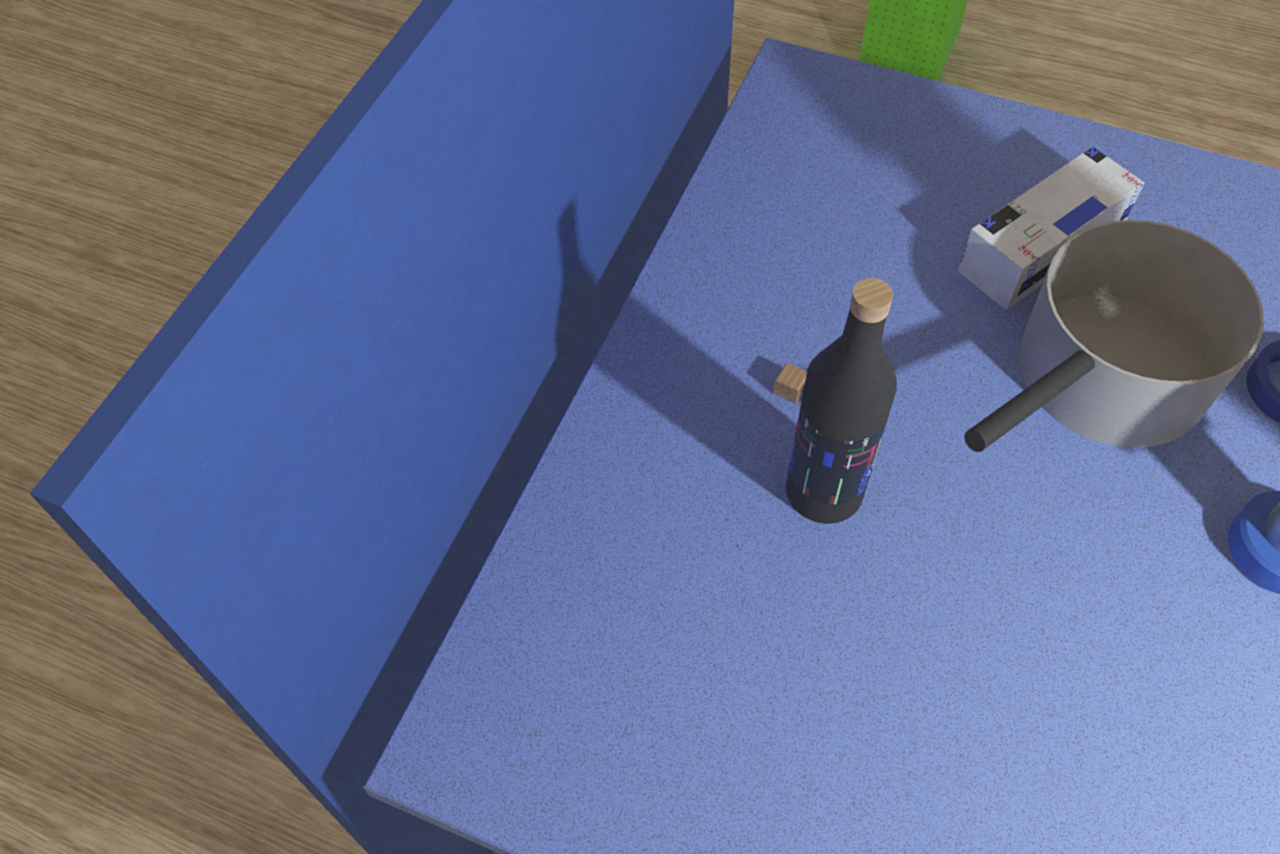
Operator: i need the depth for the bottle at x=843, y=412
Reply in plain English.
Robot: It's about 0.95 metres away.
Operator: What is the true 3D distance from the bottle at x=843, y=412 to the surface at x=1101, y=0? Reply in plain English.
Robot: Best guess: 2.32 metres.
Operator: What's the z-distance of the block at x=790, y=383 from the camera? Reply in plain English.
Robot: 1.16 metres.
Operator: The block at x=790, y=383 and the pot at x=1136, y=326: distance? Reply in plain English.
Robot: I'd say 0.38 metres.
Operator: Find which of the surface at x=115, y=372 and the pot at x=1136, y=326 lies farther from the camera. Reply in plain English.
Robot: That would be the surface at x=115, y=372.
Operator: Tell me how far into the scene the box at x=1045, y=224 sits, measured from the camera. Reply in plain English.
Robot: I'd say 1.21 metres.
Operator: Is the distance from the camera to the surface at x=852, y=126 smaller than the distance from the camera to the surface at x=1101, y=0? (yes/no)
Robot: Yes
